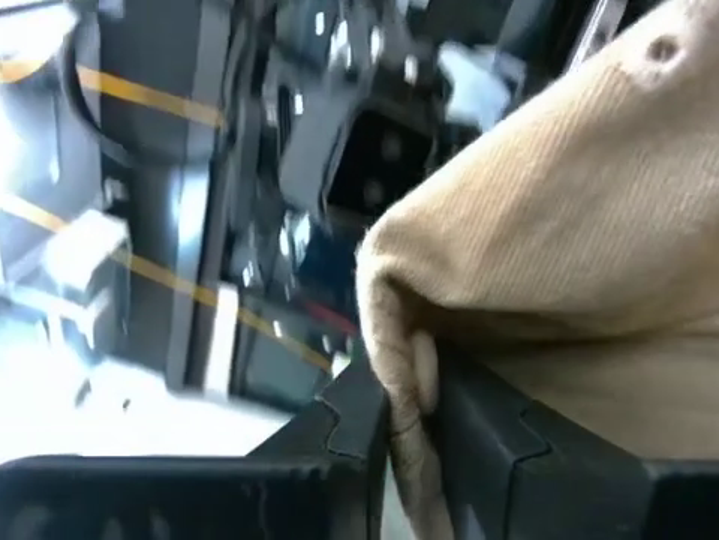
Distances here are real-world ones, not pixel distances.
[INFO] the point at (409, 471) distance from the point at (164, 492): 6.3 cm
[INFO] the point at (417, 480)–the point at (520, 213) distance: 5.3 cm
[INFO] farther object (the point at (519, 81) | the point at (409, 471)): The point at (519, 81)
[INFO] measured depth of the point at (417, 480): 9.0 cm
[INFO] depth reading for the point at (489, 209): 8.8 cm
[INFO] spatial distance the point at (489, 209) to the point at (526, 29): 12.6 cm
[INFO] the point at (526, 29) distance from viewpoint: 17.9 cm
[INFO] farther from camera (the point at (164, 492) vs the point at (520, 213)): The point at (520, 213)
